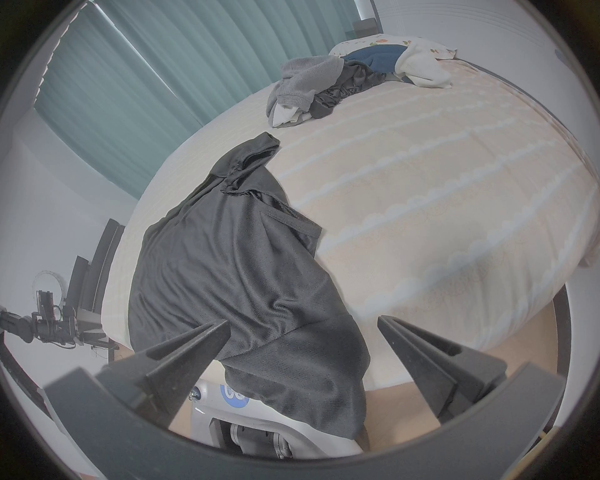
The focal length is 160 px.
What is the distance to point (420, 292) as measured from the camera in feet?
0.388

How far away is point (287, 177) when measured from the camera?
0.835ft

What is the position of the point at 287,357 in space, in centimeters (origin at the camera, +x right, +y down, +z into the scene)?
(-1.0, 9.8, 11.7)

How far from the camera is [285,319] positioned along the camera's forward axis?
140 mm

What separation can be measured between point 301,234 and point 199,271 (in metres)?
0.160

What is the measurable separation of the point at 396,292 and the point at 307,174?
0.198 m

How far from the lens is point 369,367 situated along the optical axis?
0.359 ft

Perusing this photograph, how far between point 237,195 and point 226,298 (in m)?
0.177

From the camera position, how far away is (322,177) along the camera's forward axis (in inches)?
8.81

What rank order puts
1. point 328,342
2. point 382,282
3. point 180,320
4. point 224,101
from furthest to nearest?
point 224,101, point 180,320, point 382,282, point 328,342

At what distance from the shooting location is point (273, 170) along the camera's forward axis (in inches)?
10.95

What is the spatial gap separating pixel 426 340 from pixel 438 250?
0.351 ft

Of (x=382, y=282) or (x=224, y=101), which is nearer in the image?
(x=382, y=282)

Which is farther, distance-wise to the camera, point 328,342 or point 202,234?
point 202,234

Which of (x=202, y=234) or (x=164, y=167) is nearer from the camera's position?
(x=202, y=234)

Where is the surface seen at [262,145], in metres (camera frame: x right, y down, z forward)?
(-0.070, -0.179, 0.277)

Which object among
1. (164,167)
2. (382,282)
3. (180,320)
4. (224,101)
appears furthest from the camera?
(224,101)

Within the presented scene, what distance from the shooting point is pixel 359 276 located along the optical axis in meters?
0.148

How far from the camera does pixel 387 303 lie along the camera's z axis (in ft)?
0.415

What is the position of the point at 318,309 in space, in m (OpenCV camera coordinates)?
(0.017, 0.060, 0.133)

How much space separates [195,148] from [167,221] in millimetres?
557

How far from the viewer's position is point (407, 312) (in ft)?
0.381

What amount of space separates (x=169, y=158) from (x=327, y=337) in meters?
1.647
